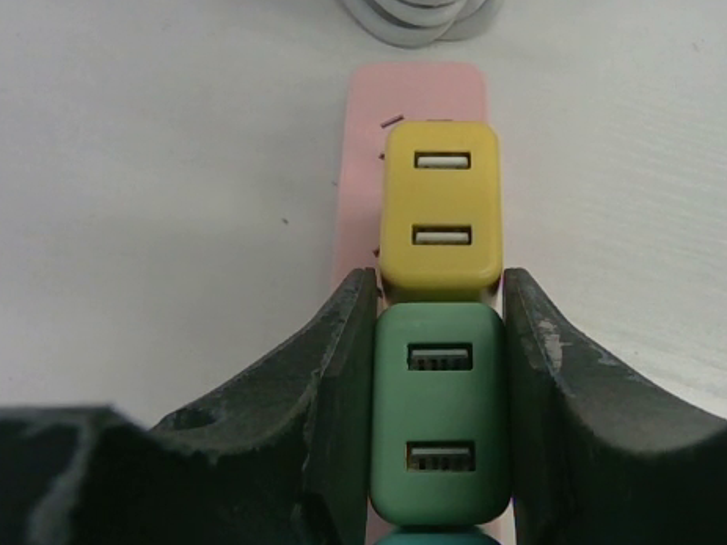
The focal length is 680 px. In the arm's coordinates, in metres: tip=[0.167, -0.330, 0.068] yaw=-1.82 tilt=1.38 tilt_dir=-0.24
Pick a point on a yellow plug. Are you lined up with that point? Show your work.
Yellow plug: at (443, 160)
Spot straight below the gripper: (443, 283)
Error right in the image ~ 0.000 m
Error up in the image ~ 0.024 m
Image right, in the arm's axes = (cos(yaw), sin(yaw)) = (cos(-1.82), sin(-1.82)) = (-0.247, -0.969)
Image up, in the arm's axes = (-sin(yaw), cos(yaw)) = (0.969, -0.247)
Move = error right * image right + error up * image up = 0.000 * (-0.247, -0.969) + 0.024 * (0.969, -0.247) = (0.023, -0.006) m
Target = tip + move = (0.167, -0.330) + (0.023, -0.006) = (0.190, -0.336) m
Length of the move = sqrt(0.023**2 + (-0.006)**2) = 0.024 m
Lined up (within 0.02 m)? 0.024 >= 0.02, so no
